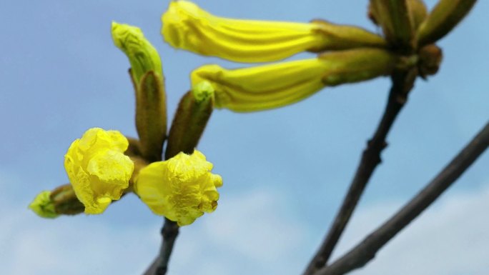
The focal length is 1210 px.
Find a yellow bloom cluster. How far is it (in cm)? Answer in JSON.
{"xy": [151, 183], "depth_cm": 32.4}
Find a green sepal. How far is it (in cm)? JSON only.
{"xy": [189, 122], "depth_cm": 34.5}
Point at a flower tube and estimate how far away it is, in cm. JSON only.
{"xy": [99, 168], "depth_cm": 31.4}
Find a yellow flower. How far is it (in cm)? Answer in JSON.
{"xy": [287, 78], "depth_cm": 38.4}
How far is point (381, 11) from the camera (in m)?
0.38
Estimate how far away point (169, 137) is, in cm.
35.1
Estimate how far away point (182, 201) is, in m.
0.31
